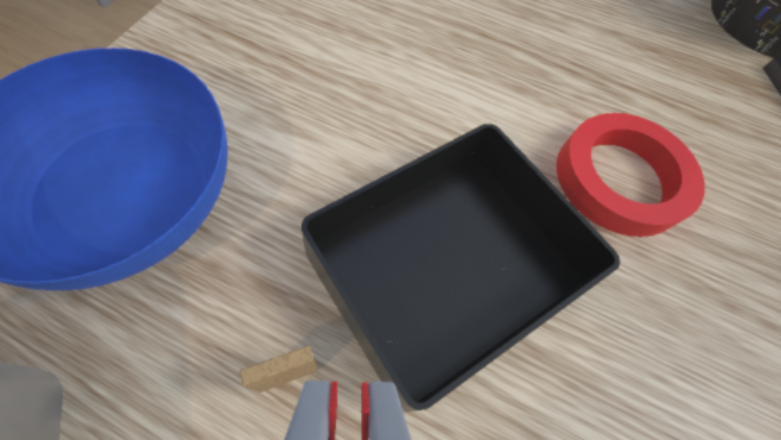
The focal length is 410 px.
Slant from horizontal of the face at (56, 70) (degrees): 86
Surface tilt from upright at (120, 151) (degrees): 90
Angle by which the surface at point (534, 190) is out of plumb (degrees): 0
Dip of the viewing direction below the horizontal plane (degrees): 63
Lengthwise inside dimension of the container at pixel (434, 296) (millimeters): 172
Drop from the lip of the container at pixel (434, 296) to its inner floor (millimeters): 44
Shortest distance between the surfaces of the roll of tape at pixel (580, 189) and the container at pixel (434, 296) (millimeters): 40
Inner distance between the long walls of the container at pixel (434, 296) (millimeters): 136
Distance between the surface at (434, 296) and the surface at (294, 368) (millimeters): 123
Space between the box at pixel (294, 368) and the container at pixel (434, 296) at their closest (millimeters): 32
